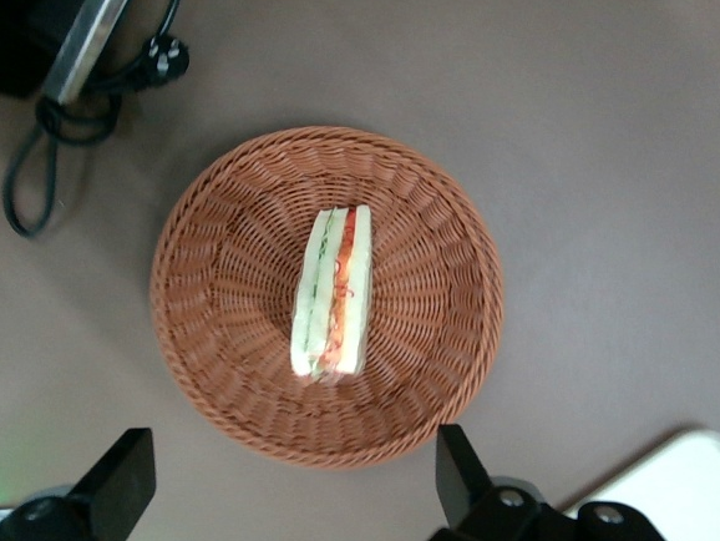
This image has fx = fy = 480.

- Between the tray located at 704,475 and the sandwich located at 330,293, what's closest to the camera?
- The sandwich.
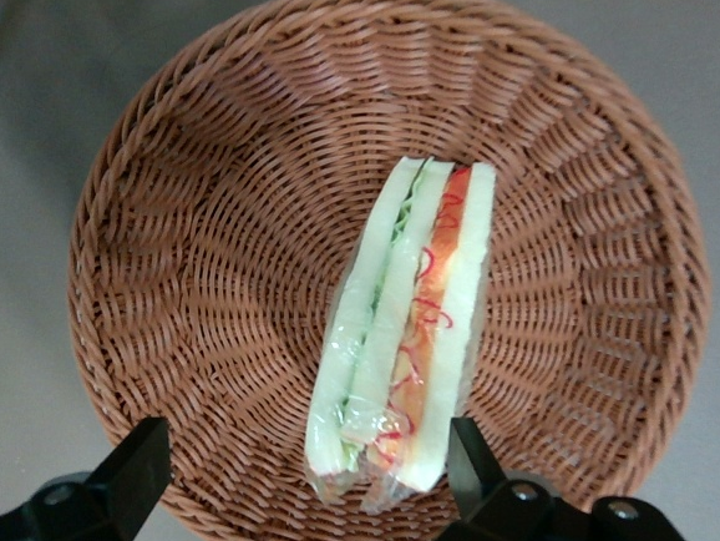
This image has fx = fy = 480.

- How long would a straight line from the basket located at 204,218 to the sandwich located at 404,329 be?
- 13.9 centimetres.
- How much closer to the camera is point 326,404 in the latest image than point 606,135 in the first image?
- 25.9 centimetres.
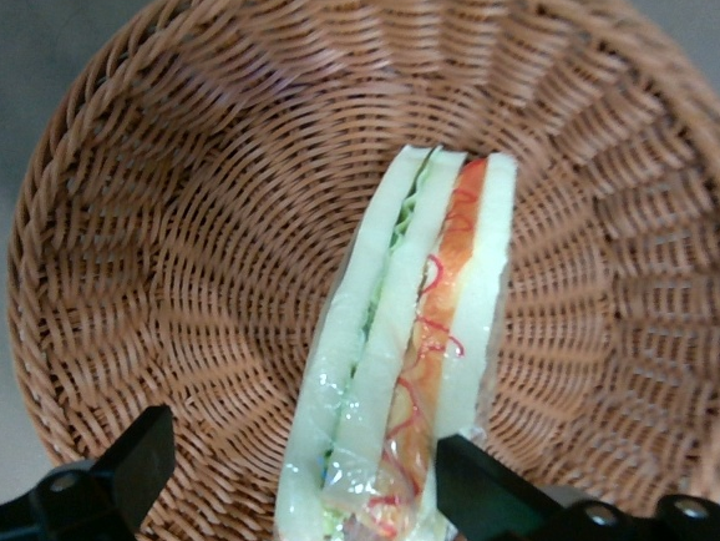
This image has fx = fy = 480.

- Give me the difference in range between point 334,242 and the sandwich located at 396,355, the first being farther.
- 7.8 centimetres.
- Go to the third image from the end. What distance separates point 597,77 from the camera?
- 41.3 centimetres.
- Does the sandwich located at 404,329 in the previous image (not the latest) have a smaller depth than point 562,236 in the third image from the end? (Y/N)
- Y.
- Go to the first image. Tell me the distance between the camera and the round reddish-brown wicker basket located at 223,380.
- 44.5 centimetres.
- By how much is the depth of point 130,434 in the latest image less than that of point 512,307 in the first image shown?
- 31.7 centimetres.
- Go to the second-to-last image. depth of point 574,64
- 19.7 centimetres.
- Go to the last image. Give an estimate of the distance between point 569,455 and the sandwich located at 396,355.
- 14.1 centimetres.
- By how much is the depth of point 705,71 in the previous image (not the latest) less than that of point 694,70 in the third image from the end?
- 16.5 centimetres.
